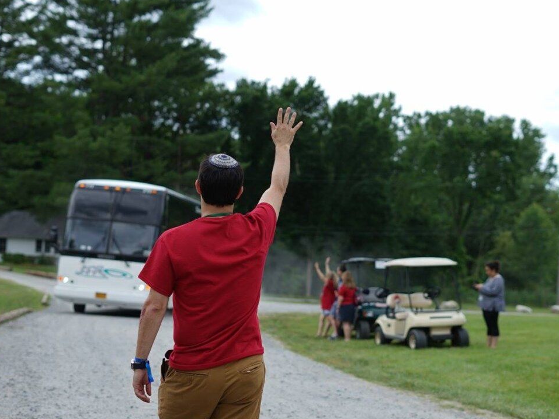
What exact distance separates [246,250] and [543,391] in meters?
8.41

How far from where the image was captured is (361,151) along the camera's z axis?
192ft

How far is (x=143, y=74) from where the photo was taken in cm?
4923

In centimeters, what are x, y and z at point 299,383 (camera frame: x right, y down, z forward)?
(30, 259, 1096)

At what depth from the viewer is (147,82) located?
49604mm

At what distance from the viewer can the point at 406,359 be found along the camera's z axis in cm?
1457

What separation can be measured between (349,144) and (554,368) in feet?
153

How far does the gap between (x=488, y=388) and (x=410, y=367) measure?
2550mm

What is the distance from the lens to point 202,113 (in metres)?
56.5

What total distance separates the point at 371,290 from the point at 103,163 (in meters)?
32.8

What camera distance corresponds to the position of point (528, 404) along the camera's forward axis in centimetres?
972

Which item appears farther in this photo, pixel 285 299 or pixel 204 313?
pixel 285 299

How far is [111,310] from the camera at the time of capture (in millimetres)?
26398

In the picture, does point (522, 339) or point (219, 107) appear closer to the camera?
point (522, 339)

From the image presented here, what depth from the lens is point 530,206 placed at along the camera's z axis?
70635 millimetres

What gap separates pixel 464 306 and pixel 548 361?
34019mm

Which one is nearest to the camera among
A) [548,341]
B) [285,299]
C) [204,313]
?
[204,313]

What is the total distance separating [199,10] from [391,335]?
4098 centimetres

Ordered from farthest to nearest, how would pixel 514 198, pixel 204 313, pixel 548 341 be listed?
pixel 514 198
pixel 548 341
pixel 204 313

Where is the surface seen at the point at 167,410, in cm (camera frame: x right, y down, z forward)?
(-54, 98, 357)

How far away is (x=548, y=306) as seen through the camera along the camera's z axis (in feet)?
185

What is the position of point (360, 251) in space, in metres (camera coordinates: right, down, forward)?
(6.53, 3.40, 59.18)
